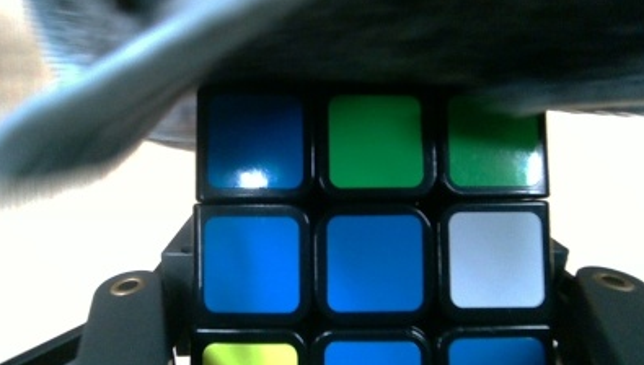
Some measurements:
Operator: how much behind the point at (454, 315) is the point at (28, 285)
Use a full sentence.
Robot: The range offset of the point at (28, 285) beyond the point at (454, 315) is 10 cm.
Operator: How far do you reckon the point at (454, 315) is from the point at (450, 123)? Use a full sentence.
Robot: The distance separating the point at (454, 315) and the point at (450, 123) is roughly 4 cm.
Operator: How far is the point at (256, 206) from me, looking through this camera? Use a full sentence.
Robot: From the viewpoint of this photo, the point at (256, 206) is 7 cm away.
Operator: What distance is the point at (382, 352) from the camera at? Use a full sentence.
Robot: The point at (382, 352) lies at roughly 6 cm from the camera.
